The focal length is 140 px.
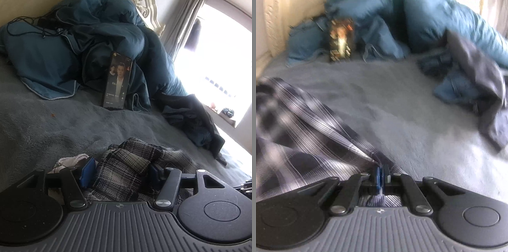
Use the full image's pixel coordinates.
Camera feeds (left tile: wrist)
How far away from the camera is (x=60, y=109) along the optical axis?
0.743 ft

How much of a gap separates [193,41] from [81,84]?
2.360 m

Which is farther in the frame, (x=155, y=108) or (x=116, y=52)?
(x=155, y=108)

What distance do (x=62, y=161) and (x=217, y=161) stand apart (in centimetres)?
53.3

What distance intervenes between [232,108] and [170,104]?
96.70 inches

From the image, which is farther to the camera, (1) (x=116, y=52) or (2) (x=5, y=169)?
(1) (x=116, y=52)

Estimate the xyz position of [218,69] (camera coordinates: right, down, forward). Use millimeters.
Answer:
(1697, -1020, 2089)

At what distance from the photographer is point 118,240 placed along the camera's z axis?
0.137 ft

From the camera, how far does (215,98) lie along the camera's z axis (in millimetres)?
2300

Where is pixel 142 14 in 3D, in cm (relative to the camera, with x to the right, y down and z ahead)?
(16.1, -100.5, 101.4)

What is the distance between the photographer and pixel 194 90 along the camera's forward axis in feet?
7.775

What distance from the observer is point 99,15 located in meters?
0.468

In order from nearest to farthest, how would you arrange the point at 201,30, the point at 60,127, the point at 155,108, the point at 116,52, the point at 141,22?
the point at 60,127, the point at 116,52, the point at 155,108, the point at 141,22, the point at 201,30

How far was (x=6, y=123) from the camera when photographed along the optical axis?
13.6 centimetres

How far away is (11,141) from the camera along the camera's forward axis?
12.6 cm

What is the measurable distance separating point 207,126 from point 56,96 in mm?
503

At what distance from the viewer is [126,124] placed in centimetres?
32.4
